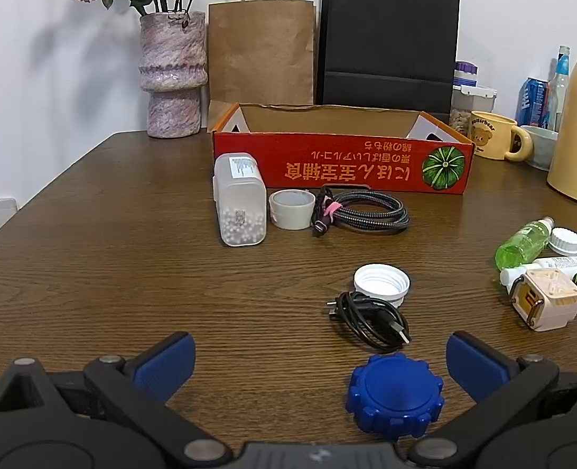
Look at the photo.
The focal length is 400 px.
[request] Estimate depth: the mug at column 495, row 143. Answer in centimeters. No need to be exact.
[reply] 65 centimeters
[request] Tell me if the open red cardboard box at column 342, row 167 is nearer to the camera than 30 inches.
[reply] Yes
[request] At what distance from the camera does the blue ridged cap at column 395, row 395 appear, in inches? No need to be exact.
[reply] 7 inches
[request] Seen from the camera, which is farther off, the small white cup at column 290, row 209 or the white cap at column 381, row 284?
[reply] The small white cup
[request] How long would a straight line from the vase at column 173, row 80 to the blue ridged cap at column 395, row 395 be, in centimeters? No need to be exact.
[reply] 64 centimeters
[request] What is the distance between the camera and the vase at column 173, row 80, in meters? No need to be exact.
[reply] 0.65 meters
